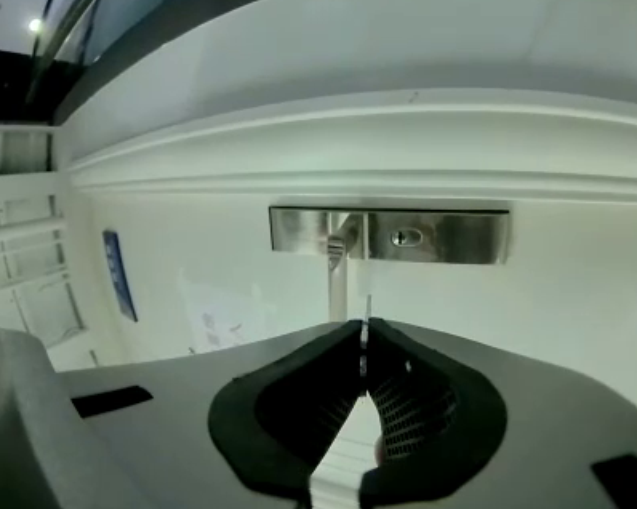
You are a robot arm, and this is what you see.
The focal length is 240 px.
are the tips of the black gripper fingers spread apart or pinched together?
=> pinched together
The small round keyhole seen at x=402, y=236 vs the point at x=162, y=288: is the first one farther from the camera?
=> No.
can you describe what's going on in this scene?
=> a gripper with black fingers is holding something thin and metallic in front of a white door. the door looks turned sideways in the view, and it has a silver metal plate with a lever and a lock on it. there's also a blue sign off to the left and some pale panels in the background.
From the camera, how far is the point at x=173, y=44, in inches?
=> 12.7 inches.
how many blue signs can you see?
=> one
